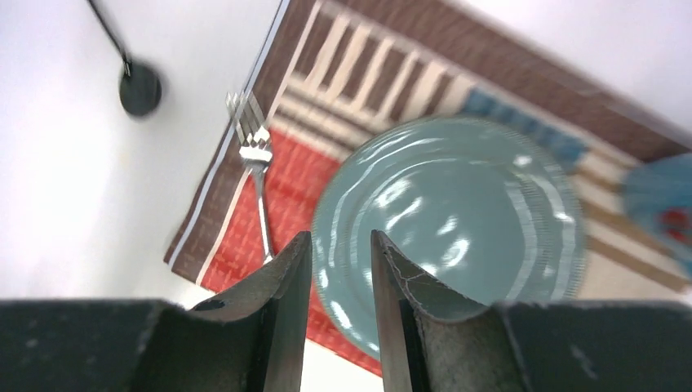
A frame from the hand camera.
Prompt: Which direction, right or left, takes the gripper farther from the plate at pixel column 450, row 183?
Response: Left.

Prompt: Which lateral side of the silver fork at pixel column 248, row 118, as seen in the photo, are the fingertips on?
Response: Right.

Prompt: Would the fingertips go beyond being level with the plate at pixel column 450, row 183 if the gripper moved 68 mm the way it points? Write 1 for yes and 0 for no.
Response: 0

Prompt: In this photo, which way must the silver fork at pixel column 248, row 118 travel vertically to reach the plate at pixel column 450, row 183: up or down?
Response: Down.

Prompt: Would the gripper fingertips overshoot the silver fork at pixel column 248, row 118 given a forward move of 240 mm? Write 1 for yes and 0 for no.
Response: 1

